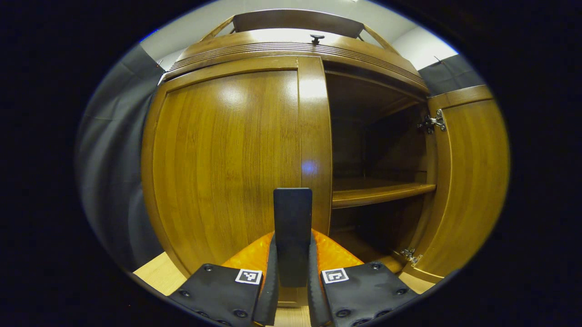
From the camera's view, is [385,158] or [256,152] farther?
[385,158]

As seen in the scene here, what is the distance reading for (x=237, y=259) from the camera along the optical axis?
83mm

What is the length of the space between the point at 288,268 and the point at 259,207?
0.275ft

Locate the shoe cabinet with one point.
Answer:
(291, 45)

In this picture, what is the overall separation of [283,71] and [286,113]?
72 millimetres

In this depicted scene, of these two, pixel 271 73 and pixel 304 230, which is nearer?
pixel 304 230

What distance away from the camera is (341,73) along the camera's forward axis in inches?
7.09

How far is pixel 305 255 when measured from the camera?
0.099 meters

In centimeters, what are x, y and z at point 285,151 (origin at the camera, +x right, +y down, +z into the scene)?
(-0.5, -1.8, 15.2)

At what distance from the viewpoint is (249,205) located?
0.507 feet

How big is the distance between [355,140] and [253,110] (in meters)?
0.491

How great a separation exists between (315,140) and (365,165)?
0.466m

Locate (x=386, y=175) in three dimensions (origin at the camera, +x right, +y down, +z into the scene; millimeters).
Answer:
(311, 36, 396)

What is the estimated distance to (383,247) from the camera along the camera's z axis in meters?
0.341

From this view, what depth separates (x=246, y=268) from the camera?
71 mm

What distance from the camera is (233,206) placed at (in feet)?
0.506

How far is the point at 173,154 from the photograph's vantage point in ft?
0.489

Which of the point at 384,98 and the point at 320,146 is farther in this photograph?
the point at 384,98
